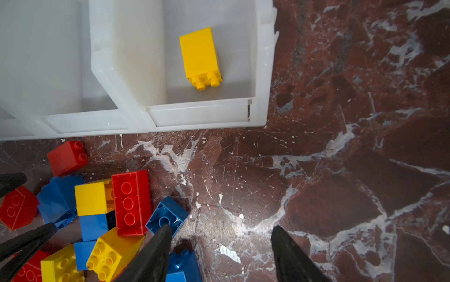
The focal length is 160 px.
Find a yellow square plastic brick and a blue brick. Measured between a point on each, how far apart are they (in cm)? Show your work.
Yellow square plastic brick: pixel (202, 71), depth ≈ 14.9 cm
Blue brick: pixel (169, 213), depth ≈ 17.7 cm
Gap across the image ≈ 14.1 cm
Depth gap = 17.7 − 14.9 = 2.8 cm
Distance = √(gap across the image² + depth gap²) = √(14.1² + 2.8²) = 14.4 cm
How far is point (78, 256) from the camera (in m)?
0.198
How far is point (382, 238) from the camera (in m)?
0.153
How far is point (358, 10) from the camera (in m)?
0.158
